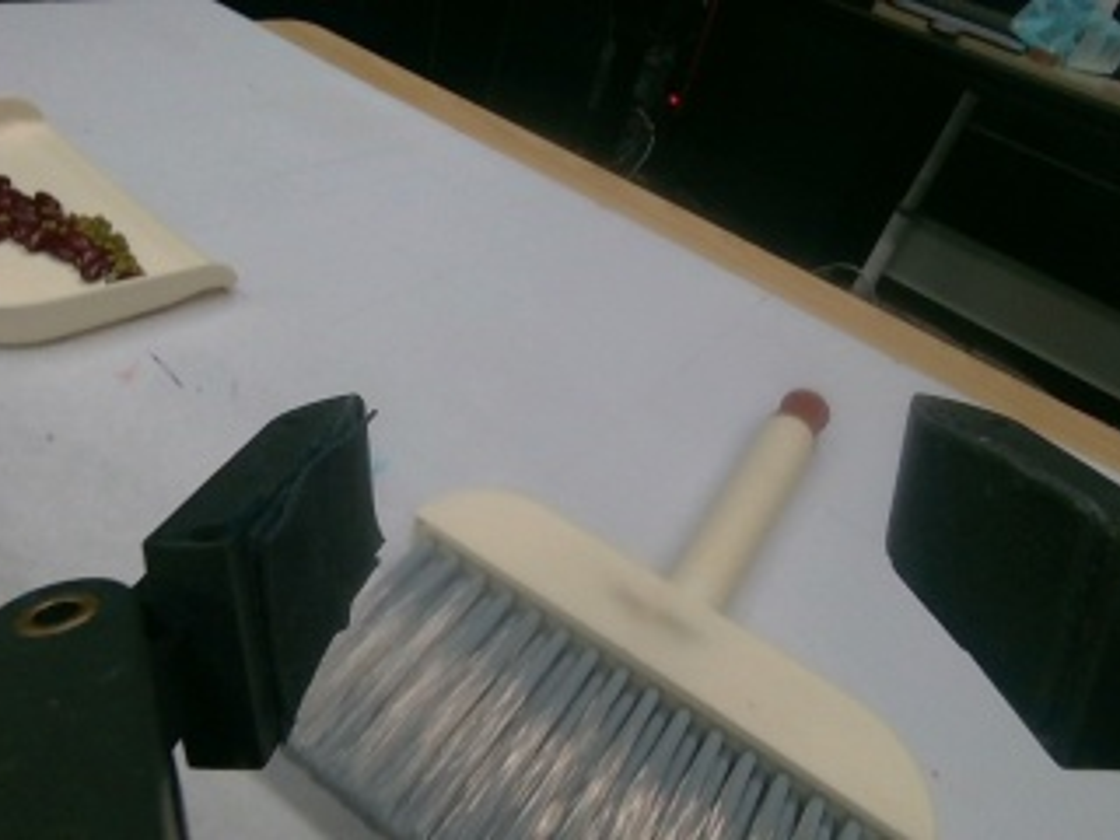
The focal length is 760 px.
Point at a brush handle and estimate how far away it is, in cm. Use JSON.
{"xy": [750, 498], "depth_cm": 27.5}
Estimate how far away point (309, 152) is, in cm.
43.8
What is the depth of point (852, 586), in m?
0.280
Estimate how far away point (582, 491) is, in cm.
28.2
